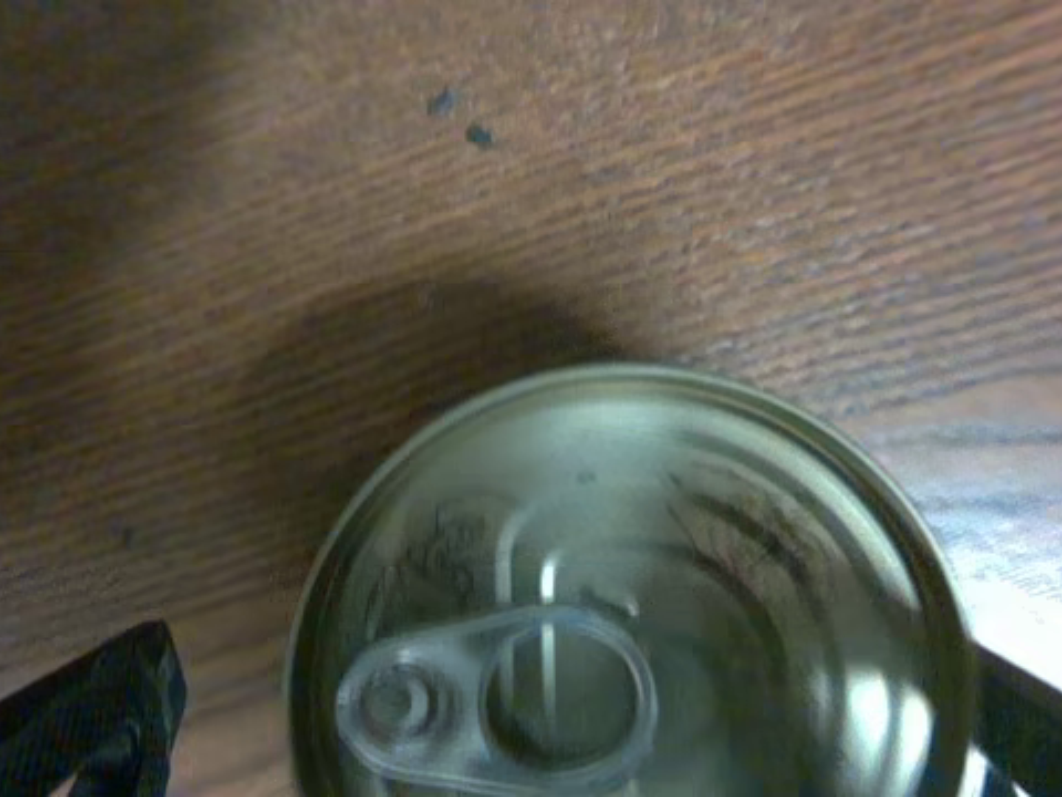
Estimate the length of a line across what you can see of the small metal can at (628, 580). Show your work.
Actual size ~ 7.2 cm
Opposite edges: (310, 580), (948, 580)
Size in the image = 948 - 310 = 638 px
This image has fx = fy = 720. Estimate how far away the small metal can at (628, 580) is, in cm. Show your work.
Distance = focal length * actual size / size in the image = 720 * 7.2 / 638 = 8.1 cm
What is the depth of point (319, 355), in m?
0.12
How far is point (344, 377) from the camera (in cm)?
11.5
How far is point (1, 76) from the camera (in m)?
0.12
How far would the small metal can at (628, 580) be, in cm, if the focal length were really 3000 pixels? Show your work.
Distance = focal length * actual size / size in the image = 3000 * 7.2 / 638 = 33.9 cm
